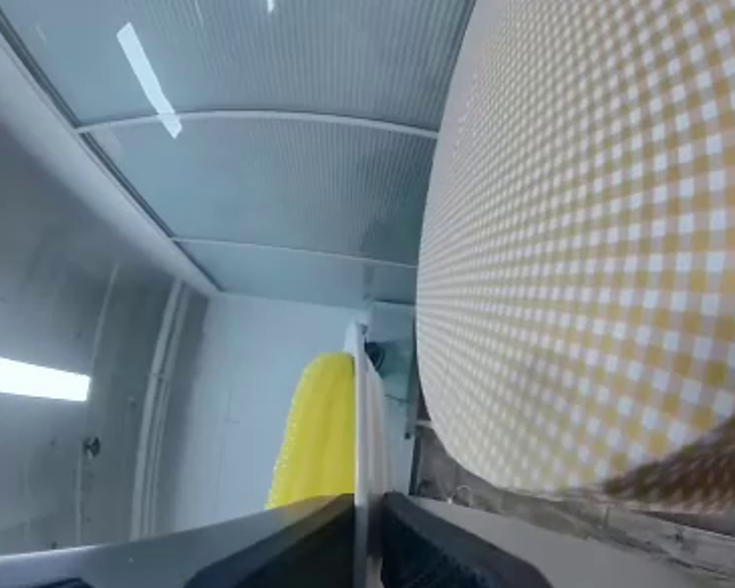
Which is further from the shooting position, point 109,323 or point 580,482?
point 109,323

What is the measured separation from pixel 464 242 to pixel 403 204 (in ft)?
3.545

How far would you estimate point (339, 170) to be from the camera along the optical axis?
1.368 m

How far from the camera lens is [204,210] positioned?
5.694ft

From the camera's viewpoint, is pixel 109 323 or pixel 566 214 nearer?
pixel 566 214

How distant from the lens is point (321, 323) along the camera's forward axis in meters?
2.975

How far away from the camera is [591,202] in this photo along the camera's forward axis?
0.199m

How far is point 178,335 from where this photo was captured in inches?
105.73

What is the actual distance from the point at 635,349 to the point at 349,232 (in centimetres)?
176.6

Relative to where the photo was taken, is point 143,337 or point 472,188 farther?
point 143,337

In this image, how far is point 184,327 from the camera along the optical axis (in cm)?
286.6

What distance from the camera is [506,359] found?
0.960 ft

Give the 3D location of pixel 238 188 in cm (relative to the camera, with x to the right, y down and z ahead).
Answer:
(-66.9, -56.8, 153.7)

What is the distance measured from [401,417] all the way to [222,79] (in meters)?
2.479

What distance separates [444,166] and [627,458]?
0.780m

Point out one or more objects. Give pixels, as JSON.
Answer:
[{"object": "plate", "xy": [361, 435]}, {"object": "corn", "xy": [315, 431]}]

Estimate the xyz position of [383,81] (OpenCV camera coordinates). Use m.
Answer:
(0.050, -0.716, 0.950)

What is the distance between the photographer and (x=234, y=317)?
301.6 centimetres
